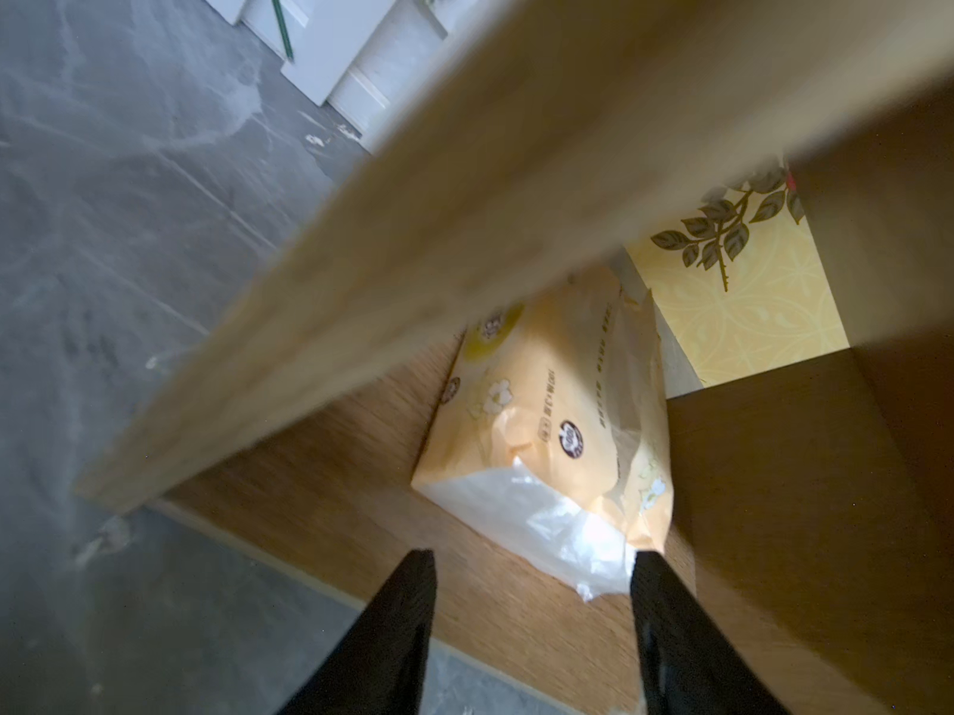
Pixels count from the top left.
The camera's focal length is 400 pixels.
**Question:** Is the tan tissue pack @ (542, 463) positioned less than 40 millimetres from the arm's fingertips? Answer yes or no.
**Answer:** yes

